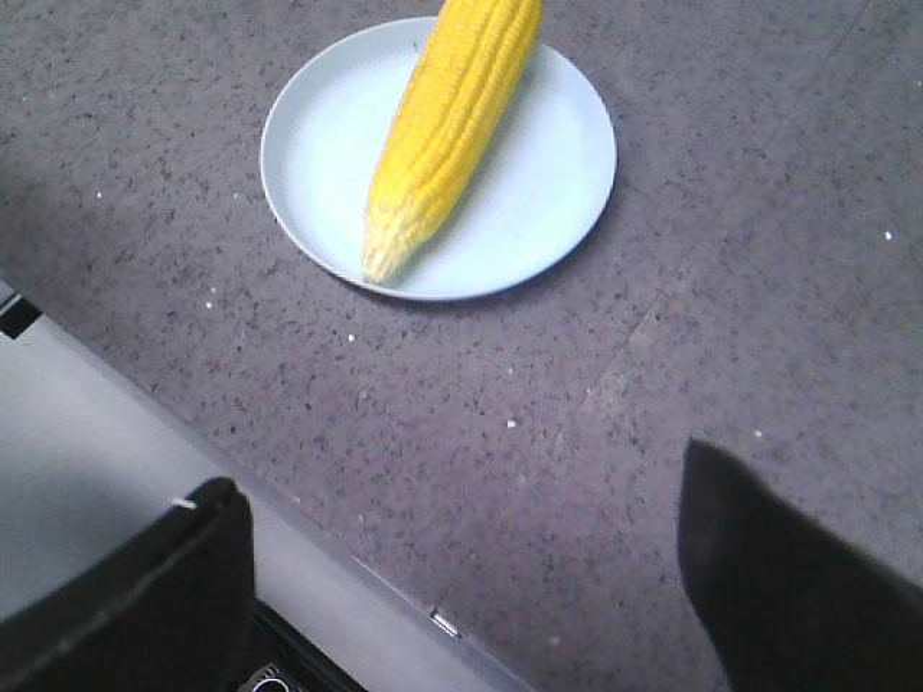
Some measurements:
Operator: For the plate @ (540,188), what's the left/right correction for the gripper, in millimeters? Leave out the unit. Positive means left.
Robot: -40
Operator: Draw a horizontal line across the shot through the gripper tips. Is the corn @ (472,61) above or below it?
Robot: above
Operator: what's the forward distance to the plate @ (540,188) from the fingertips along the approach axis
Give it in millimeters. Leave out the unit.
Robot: 288
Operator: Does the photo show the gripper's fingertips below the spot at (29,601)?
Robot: no
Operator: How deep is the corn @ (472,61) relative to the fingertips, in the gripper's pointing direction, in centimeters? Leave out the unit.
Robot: 28
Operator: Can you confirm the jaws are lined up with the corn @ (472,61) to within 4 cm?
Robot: no
